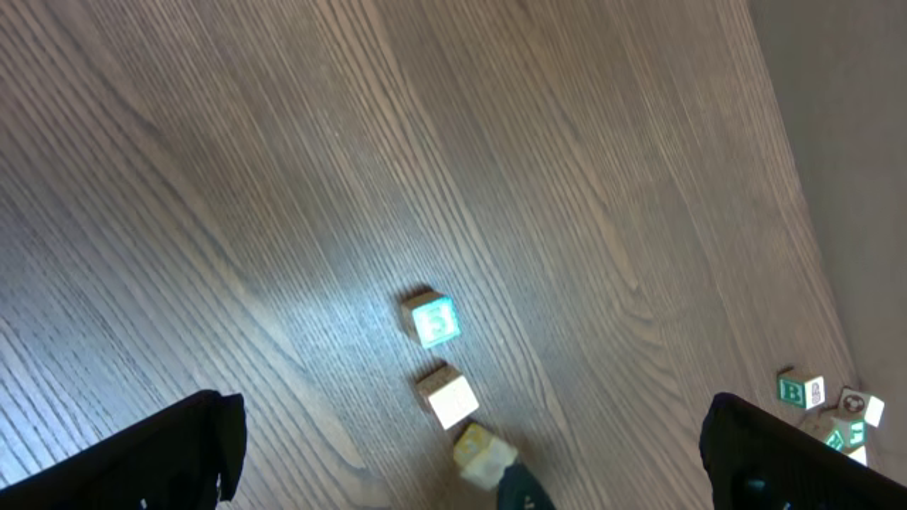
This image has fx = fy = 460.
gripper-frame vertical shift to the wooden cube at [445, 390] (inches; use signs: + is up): -6
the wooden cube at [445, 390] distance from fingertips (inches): 9
